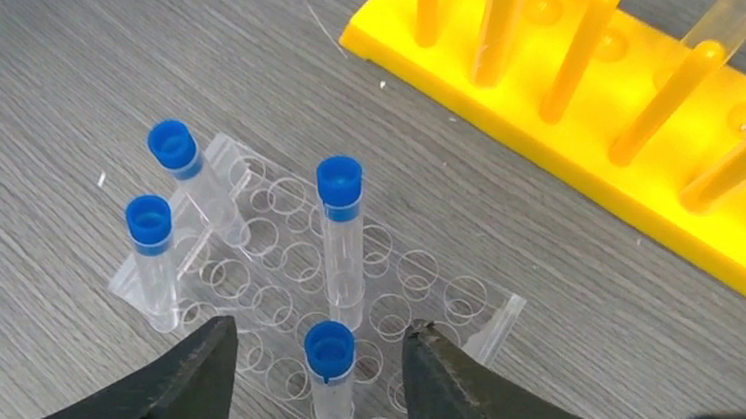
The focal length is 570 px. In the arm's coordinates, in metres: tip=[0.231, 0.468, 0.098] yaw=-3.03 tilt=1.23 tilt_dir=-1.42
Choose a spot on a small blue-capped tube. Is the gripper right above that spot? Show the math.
Small blue-capped tube: at (169, 139)
Spot straight below the gripper: (315, 331)
Gap right in the image ≈ -0.041 m
Gap up in the image ≈ 0.056 m
Image right, in the arm's axes = (cos(yaw), sin(yaw)) = (cos(-3.03), sin(-3.03)) = (-0.994, -0.111)
Image up, in the arm's axes = (-sin(yaw), cos(yaw)) = (0.111, -0.994)
Move = gap right × image right + gap up × image up = -0.041 × (-0.994, -0.111) + 0.056 × (0.111, -0.994) = (0.047, -0.051) m
New position = tip + move = (0.231, 0.468) + (0.047, -0.051) = (0.278, 0.417) m
Length of the move = √(0.047² + (-0.051)²) = 0.069 m
Lined up (within 0.02 m)? 0.069 ≥ 0.02, so no
